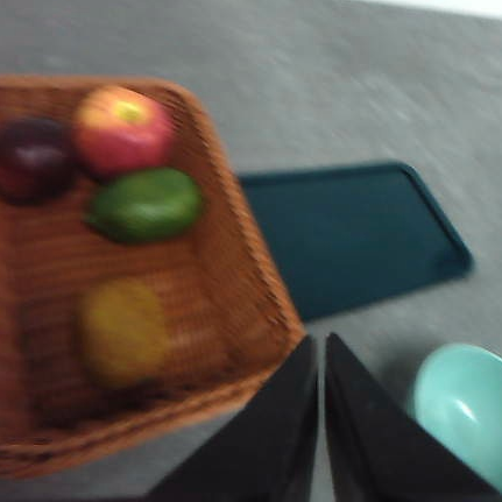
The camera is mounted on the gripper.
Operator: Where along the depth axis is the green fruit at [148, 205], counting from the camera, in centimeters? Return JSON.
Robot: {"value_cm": 38.6}
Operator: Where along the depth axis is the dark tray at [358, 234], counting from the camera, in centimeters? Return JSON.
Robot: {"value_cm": 53.0}
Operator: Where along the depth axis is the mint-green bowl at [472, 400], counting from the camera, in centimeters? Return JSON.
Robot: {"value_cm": 44.2}
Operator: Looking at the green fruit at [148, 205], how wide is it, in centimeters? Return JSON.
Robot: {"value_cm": 5.1}
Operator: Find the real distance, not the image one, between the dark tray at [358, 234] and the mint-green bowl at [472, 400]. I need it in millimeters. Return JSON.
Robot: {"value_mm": 184}
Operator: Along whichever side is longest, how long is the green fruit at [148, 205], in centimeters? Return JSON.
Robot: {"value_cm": 8.3}
